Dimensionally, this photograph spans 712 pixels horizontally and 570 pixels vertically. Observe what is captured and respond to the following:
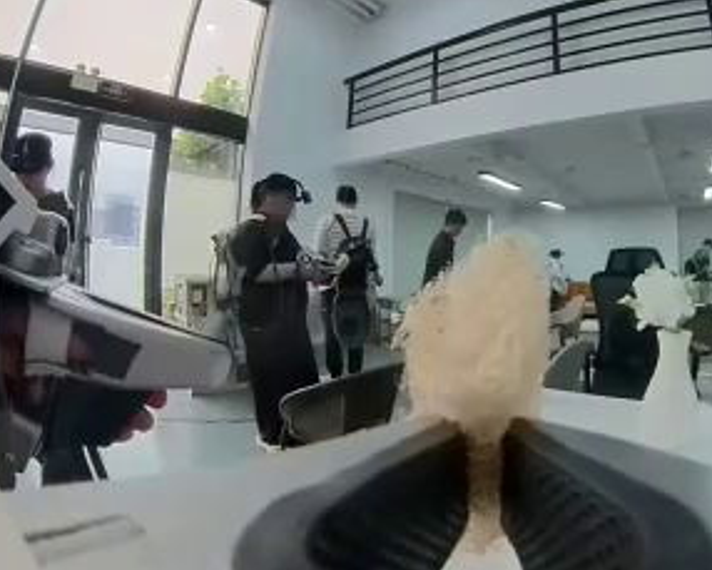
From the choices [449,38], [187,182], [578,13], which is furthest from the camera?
[187,182]

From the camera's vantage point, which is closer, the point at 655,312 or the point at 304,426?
the point at 655,312

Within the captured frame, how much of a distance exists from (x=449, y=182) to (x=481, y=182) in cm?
57.1

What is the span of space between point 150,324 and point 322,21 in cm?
599.0

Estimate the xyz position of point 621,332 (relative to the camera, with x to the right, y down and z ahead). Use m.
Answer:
(1.480, 0.321, 1.787)

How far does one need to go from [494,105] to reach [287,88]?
2.756 m

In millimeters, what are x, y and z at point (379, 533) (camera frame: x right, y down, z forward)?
(2, 57, 82)

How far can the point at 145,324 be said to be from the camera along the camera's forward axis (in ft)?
0.605

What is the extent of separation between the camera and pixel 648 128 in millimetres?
2812

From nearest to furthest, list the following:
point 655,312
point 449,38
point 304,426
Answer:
point 655,312, point 304,426, point 449,38

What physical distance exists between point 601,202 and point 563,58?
10.001ft

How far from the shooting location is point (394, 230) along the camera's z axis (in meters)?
5.930

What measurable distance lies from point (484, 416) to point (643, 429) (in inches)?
25.99

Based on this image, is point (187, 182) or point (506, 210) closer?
point (187, 182)

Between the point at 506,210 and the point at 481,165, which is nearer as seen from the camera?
the point at 481,165

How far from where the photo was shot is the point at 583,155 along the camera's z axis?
392.4 cm

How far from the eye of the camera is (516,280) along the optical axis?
0.343ft

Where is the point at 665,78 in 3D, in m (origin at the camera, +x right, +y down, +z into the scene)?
(2.507, -1.750, 2.111)

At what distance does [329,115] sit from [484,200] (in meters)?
2.886

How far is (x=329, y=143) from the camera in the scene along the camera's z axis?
5119 millimetres

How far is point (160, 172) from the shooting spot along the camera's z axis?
13.764 ft

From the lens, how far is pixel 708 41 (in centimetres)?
184.4

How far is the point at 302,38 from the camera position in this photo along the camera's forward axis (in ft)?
15.373
